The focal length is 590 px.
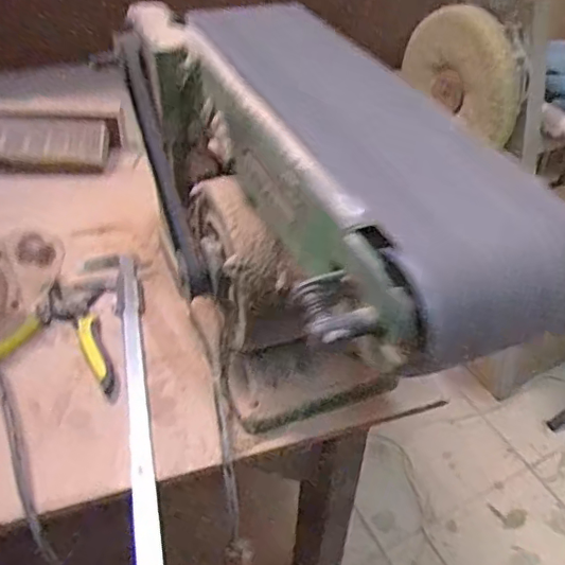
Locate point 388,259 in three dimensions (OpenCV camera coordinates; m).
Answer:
(0.048, -0.010, 0.262)

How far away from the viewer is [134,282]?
640 mm

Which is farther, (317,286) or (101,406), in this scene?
(101,406)

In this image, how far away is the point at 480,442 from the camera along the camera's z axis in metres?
1.310

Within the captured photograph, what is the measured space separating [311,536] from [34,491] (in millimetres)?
451

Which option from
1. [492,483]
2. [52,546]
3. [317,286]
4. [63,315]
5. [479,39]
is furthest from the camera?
[492,483]

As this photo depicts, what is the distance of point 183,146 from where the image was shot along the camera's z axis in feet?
1.668

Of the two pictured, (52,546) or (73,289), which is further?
(73,289)

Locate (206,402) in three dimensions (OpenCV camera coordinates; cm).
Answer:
(-6.7, 10.6, 52.5)

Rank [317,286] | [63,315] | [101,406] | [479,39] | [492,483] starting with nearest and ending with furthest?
[317,286], [101,406], [63,315], [479,39], [492,483]

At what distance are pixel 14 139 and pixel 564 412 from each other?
1.280 m

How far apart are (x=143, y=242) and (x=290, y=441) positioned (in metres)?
0.311

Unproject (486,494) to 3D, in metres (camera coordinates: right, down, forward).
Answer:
(0.431, 0.448, 1.225)

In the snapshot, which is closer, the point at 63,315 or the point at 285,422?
the point at 285,422

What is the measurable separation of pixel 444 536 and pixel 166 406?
85.3cm

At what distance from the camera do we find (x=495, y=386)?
1.405 meters

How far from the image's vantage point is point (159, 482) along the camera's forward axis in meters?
0.465

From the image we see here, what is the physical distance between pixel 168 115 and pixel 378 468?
984mm

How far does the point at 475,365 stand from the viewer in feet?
4.720

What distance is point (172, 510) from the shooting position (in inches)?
18.61

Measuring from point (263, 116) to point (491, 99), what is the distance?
2.247 ft

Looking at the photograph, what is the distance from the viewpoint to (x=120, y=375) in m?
0.536

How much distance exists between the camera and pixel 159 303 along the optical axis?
2.024 ft
